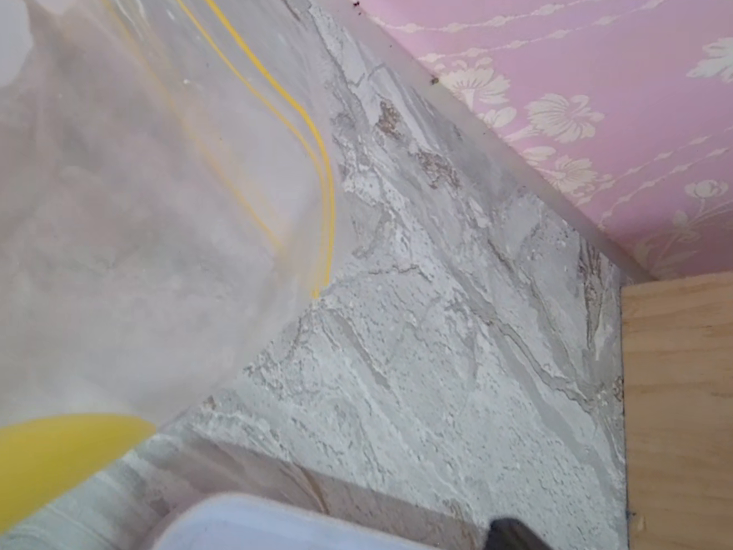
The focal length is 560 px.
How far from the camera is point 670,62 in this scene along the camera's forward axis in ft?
1.148

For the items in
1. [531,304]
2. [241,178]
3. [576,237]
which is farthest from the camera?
[576,237]

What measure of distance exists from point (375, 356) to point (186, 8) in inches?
6.33

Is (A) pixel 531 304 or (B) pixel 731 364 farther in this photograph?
(B) pixel 731 364

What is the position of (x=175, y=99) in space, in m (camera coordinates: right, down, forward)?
(-0.073, -0.062, 0.198)

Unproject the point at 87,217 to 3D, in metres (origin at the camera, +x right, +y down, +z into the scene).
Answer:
(-0.090, -0.017, 0.165)

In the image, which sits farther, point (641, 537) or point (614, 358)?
point (614, 358)

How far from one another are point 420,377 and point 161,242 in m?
0.146

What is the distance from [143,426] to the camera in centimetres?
17.2

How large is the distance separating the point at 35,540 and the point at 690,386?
0.401m

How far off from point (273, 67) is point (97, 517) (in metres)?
0.180

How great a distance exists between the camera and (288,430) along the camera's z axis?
217 millimetres

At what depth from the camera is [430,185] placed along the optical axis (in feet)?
1.037

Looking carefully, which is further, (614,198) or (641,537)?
(614,198)

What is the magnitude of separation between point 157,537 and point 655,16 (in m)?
0.327

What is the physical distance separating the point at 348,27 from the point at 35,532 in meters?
0.248

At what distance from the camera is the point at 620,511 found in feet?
1.340

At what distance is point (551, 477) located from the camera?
35.5 centimetres

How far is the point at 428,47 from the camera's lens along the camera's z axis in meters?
0.350

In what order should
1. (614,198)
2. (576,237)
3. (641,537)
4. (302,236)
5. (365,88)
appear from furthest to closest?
(614,198) → (576,237) → (641,537) → (365,88) → (302,236)

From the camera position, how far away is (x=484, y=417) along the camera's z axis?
1.037ft

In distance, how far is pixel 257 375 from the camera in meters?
0.210

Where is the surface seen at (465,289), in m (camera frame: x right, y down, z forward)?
(0.049, 0.006, 0.324)
